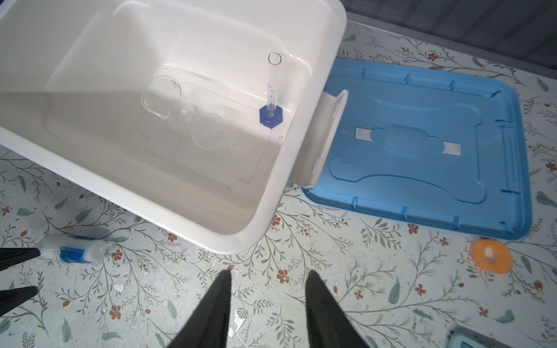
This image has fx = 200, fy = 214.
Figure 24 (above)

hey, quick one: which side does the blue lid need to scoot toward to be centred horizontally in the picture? Left
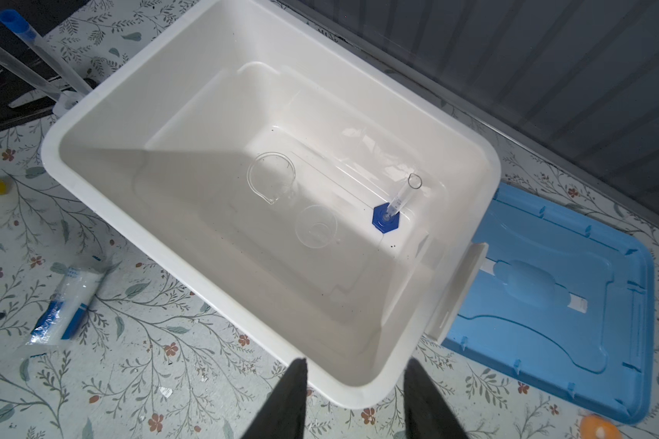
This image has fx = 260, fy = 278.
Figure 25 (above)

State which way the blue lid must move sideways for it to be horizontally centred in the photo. Left
